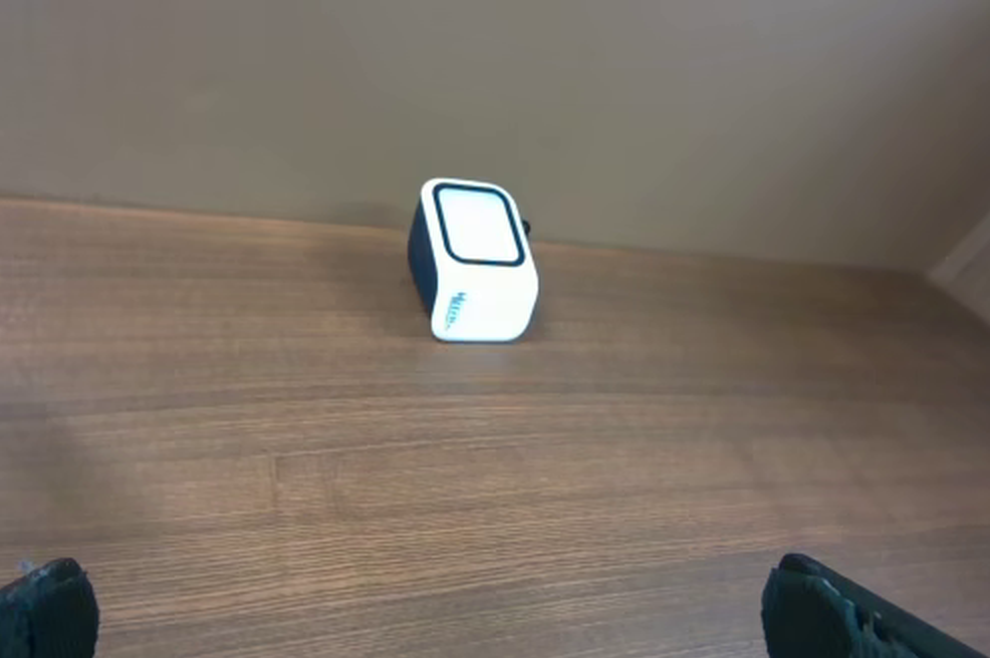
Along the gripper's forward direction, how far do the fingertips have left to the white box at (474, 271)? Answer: 42.0 centimeters
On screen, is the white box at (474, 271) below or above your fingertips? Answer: above
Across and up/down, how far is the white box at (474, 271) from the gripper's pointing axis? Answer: 3.2 centimeters right; 8.9 centimeters down
